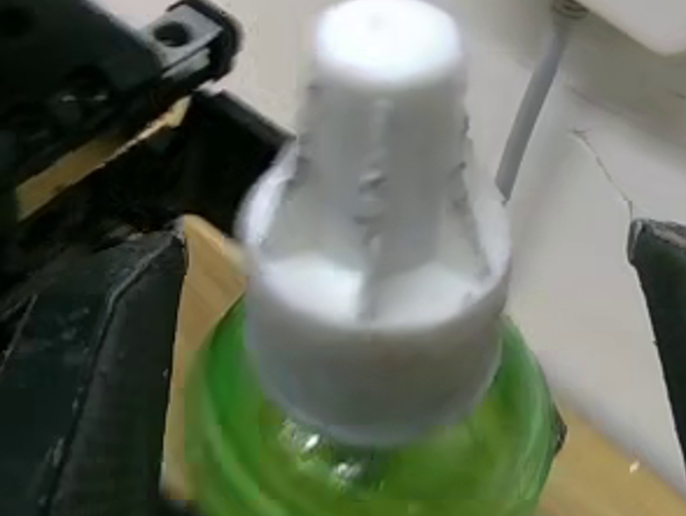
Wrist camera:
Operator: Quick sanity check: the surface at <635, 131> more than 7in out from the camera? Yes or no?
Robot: yes
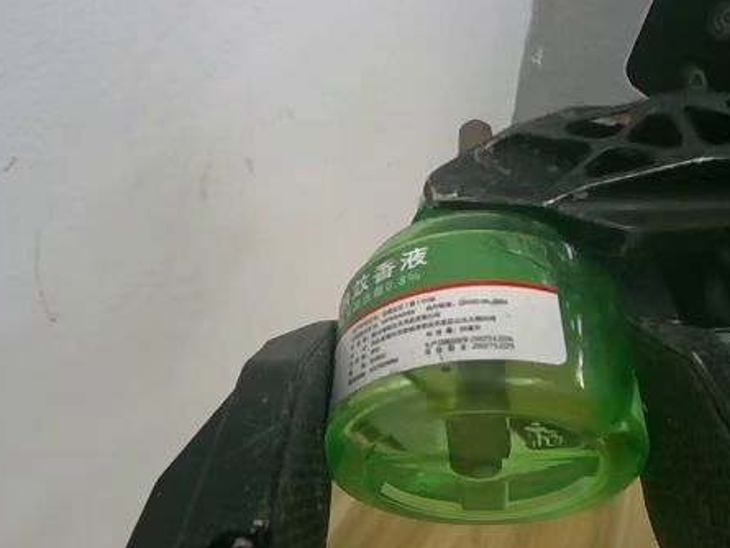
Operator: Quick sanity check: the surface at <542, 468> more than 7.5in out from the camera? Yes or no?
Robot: no
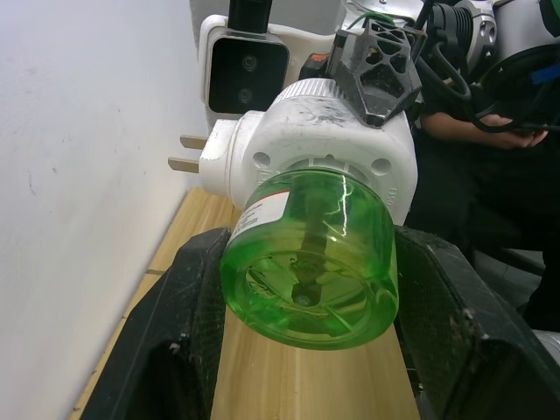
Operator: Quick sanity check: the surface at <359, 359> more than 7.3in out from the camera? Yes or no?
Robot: yes
